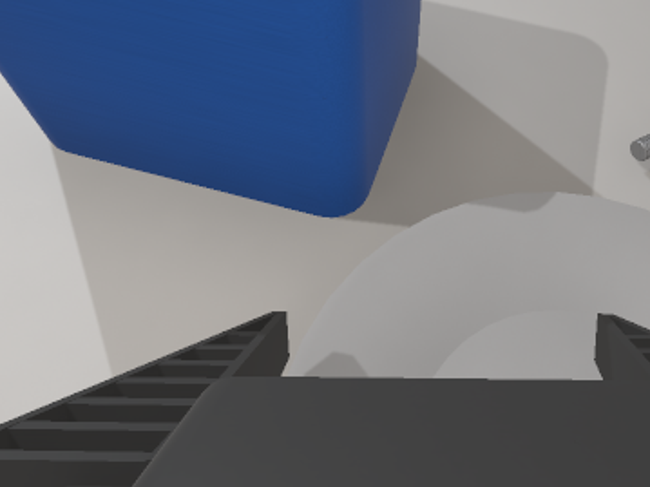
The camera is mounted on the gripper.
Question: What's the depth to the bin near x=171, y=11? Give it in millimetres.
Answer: Close to 139 millimetres.

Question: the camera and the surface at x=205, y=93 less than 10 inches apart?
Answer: yes

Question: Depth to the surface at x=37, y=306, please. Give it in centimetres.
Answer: Roughly 18.8 centimetres from the viewpoint.

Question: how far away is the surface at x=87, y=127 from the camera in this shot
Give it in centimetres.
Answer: Around 19.7 centimetres.

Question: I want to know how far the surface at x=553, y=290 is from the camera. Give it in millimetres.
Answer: The surface at x=553, y=290 sits about 169 millimetres away.

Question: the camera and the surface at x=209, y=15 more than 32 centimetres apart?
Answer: no

